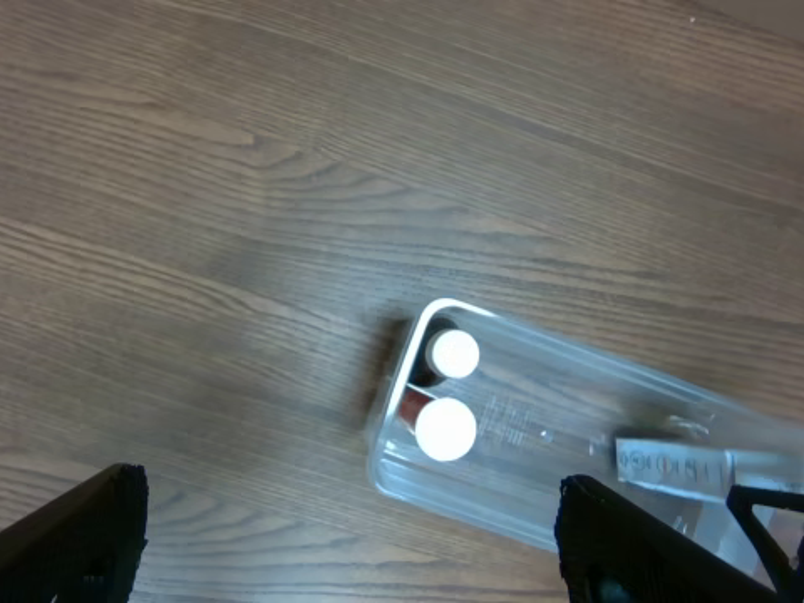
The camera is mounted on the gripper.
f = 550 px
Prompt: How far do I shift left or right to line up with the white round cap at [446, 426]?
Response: About 5.2 centimeters right.

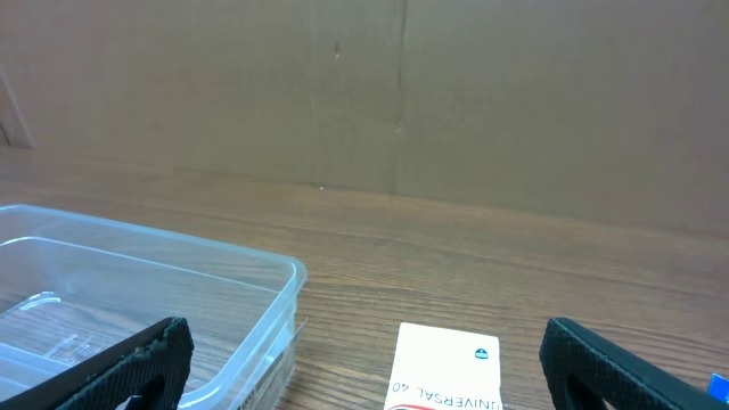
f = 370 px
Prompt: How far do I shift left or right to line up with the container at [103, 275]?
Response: About 26.3 centimeters left.

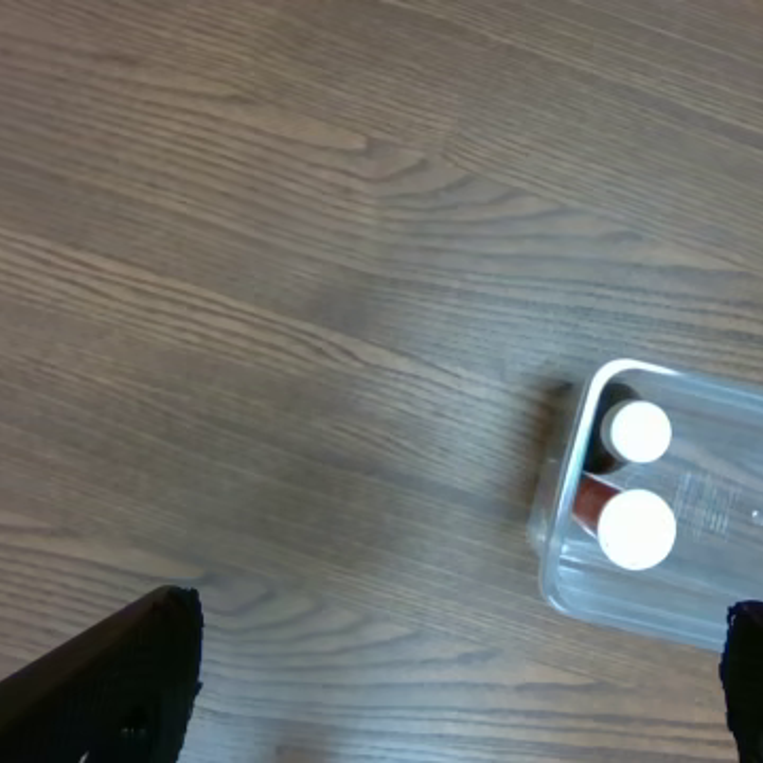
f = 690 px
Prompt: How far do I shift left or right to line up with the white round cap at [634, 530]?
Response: About 7.5 centimeters right.

